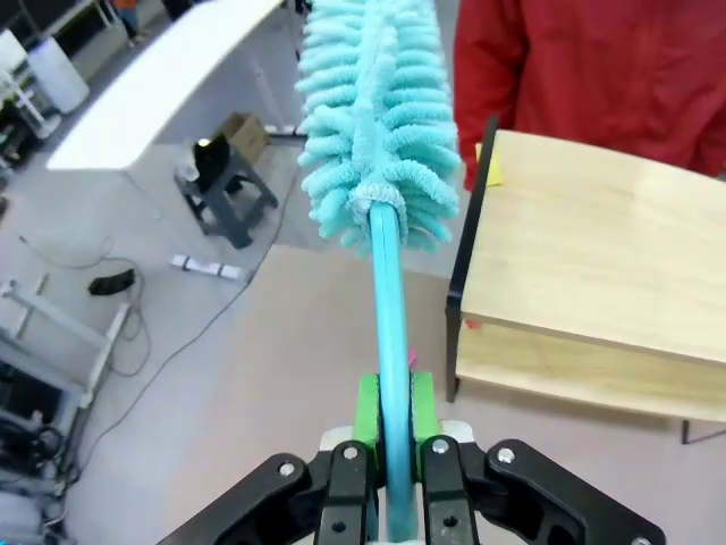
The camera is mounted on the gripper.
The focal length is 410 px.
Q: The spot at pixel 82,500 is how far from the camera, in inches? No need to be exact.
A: 56 in
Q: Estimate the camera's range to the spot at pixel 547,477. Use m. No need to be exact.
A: 0.09 m
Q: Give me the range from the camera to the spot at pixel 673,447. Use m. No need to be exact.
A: 0.48 m
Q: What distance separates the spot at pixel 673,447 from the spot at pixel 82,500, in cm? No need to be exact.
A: 221 cm
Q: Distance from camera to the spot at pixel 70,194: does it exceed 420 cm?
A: no
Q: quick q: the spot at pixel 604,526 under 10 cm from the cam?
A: yes
